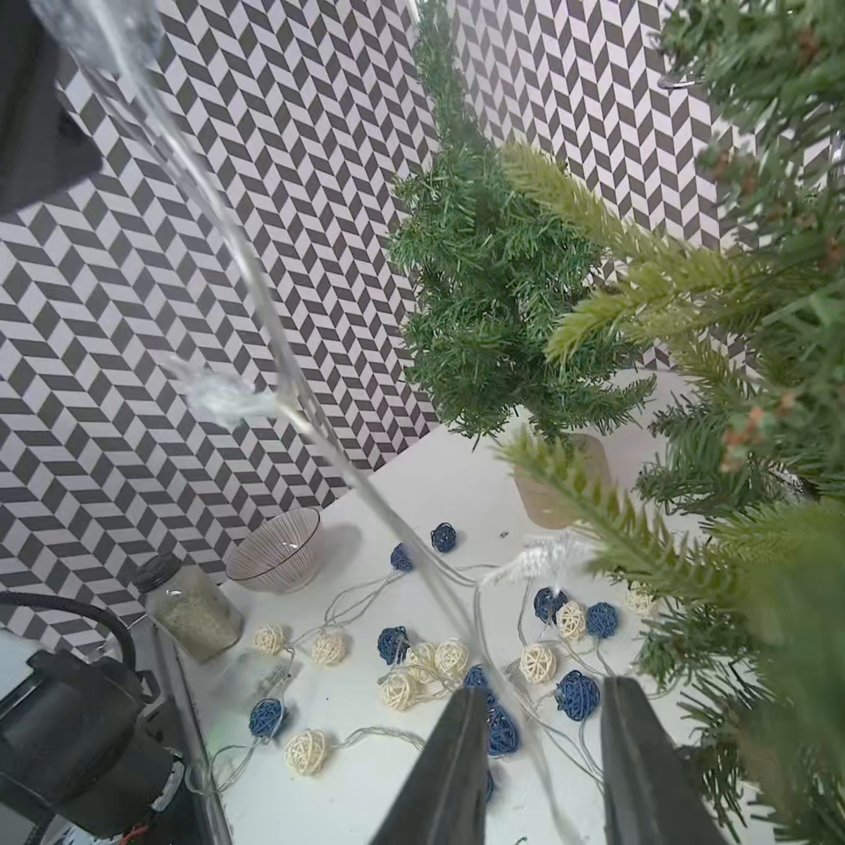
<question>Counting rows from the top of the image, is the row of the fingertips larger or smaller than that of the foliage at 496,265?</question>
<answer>larger</answer>
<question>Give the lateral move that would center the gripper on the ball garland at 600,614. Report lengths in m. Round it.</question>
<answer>right: 0.09</answer>
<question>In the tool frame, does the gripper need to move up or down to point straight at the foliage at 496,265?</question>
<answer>up</answer>
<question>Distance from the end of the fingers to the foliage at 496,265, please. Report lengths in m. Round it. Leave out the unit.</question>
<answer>0.31</answer>
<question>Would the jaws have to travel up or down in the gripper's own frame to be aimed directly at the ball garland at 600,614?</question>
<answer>down</answer>
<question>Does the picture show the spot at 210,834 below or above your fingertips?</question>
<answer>below</answer>
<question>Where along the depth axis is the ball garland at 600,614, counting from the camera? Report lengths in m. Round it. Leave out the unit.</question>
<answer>0.40</answer>
